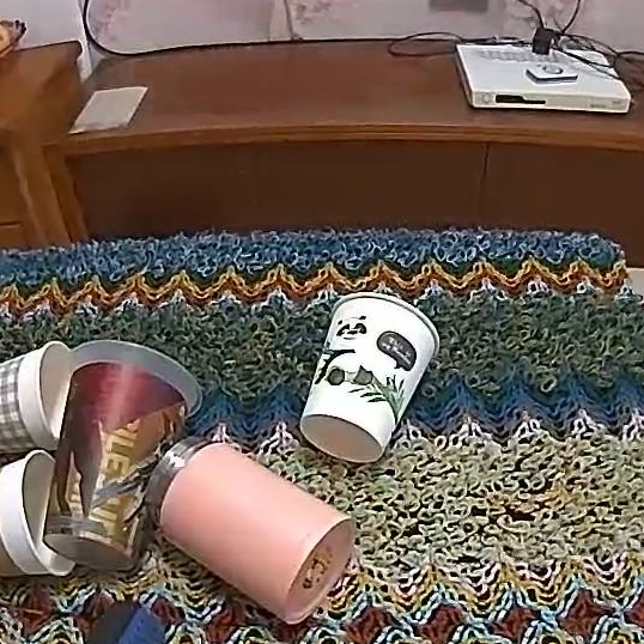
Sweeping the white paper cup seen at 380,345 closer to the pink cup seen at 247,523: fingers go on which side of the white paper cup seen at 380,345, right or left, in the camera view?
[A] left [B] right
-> [B] right
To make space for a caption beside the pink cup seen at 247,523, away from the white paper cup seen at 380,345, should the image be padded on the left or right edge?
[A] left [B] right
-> [A] left
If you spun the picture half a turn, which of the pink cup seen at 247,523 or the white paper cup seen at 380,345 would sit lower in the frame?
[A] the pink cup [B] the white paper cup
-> [B] the white paper cup
